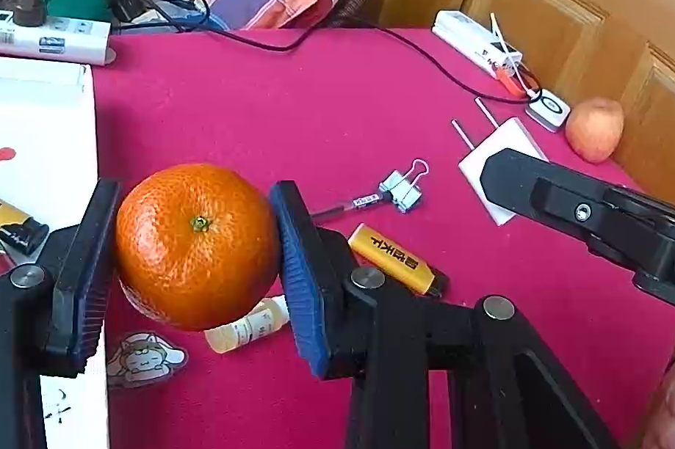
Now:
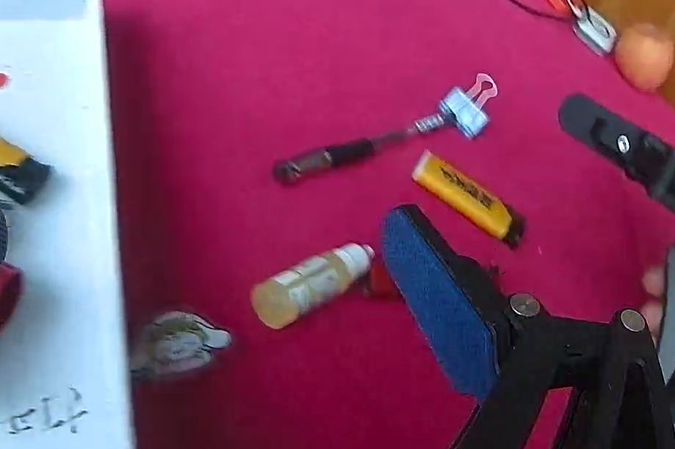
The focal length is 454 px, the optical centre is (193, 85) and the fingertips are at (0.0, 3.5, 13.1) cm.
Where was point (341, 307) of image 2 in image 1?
[275, 341]
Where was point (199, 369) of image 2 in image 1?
[160, 378]
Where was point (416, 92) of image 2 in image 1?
[358, 176]
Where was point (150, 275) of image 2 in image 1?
[126, 307]
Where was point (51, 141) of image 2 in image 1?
[47, 206]
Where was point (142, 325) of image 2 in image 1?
[116, 342]
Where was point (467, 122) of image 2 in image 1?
[401, 199]
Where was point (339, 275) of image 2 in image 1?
[274, 315]
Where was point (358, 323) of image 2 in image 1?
[288, 354]
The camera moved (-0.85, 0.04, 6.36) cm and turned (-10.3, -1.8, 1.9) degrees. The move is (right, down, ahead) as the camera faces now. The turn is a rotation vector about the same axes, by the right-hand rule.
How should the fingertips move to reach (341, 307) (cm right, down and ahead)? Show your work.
Match in image 1: (275, 341)
Lens distortion: too large to triangulate
Estimated depth ≈ 18.1 cm
Right of the camera ≈ 6.8 cm
Down from the camera ≈ 10.2 cm
Offset = (right, down, depth) - fingertips = (6.8, 10.2, 18.1) - (0.0, 3.5, 13.1) = (6.8, 6.7, 5.0) cm
Between the fingers? no
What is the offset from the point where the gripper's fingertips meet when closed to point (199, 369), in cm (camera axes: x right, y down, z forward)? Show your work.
Match in image 1: (160, 378)
Lens distortion: too large to triangulate
Estimated depth ≈ 14.9 cm
Right of the camera ≈ 0.2 cm
Down from the camera ≈ 10.9 cm
Offset = (right, down, depth) - fingertips = (0.2, 10.9, 14.9) - (0.0, 3.5, 13.1) = (0.2, 7.4, 1.8) cm
Between the fingers? no
